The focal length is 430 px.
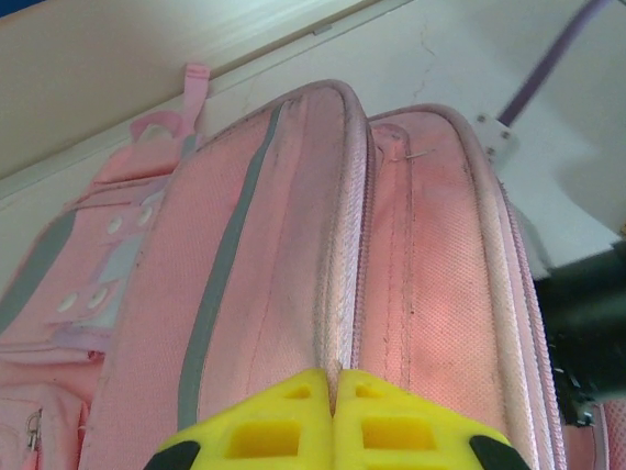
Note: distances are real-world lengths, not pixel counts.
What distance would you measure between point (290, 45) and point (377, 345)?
0.46 m

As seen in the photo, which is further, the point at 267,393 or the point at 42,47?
the point at 42,47

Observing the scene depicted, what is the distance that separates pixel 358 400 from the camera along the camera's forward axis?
0.08m

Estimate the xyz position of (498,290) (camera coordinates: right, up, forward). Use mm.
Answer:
(46, -14, 105)

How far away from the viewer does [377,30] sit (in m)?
0.50

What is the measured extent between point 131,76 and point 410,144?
15.18 inches

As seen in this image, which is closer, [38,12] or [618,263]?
[618,263]

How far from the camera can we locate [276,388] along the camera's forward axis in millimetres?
82

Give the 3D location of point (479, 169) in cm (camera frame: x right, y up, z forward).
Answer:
(4.9, 1.9, 12.5)

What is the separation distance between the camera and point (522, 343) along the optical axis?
0.10m

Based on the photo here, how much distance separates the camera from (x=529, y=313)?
0.10 meters

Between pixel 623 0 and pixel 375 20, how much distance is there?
12.26 inches

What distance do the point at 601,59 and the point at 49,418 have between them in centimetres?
61.2

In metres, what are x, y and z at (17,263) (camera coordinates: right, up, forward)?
(-0.272, -0.026, 0.402)

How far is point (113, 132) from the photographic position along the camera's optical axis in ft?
1.53

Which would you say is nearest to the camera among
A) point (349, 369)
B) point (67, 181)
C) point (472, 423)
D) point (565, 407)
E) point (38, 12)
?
point (472, 423)

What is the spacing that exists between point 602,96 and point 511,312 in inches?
18.31

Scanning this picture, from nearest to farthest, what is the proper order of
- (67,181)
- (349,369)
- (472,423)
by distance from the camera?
(472,423) → (349,369) → (67,181)

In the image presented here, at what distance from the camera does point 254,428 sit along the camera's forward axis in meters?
0.07

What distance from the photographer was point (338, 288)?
102 millimetres

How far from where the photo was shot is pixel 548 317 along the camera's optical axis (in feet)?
0.54

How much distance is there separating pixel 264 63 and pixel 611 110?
1.241ft

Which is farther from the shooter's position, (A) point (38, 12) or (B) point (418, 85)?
(B) point (418, 85)
